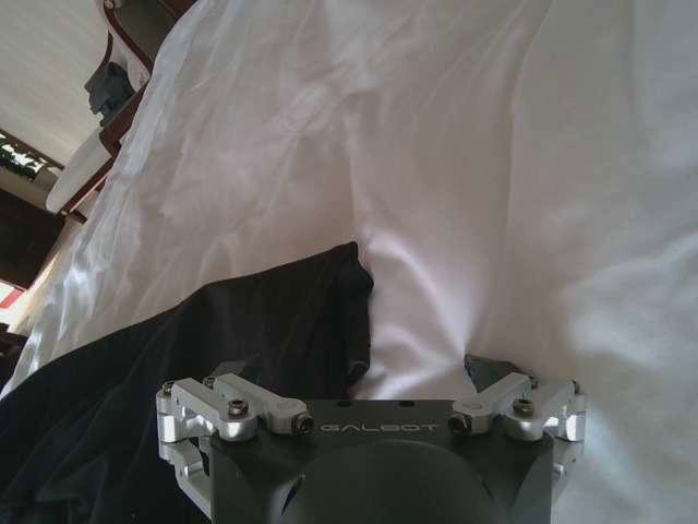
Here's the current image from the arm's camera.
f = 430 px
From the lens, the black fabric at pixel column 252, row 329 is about 28.1 centimetres away.
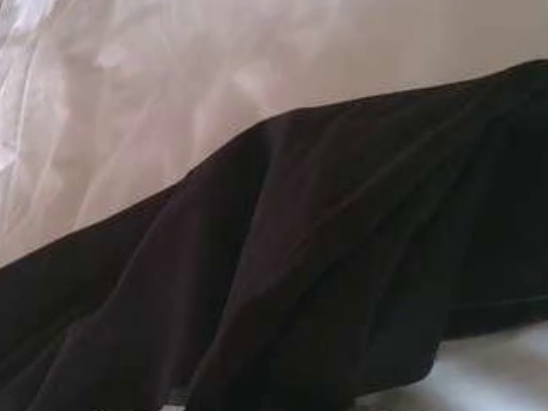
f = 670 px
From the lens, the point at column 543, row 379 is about 17.3 centimetres away.
